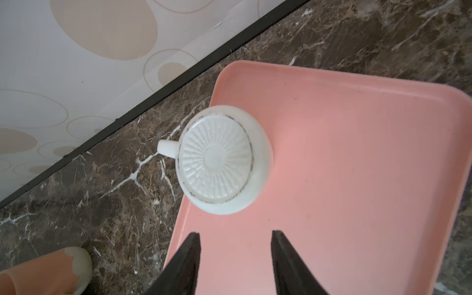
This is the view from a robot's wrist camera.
If this image were split down the middle into two tiles, which tile would hold the part of the pink plastic tray @ (371, 139), right or left?
right

To get rid of the part of the pink plastic tray @ (371, 139) with a single half-width crop, which side should I cut away, right or left?
right

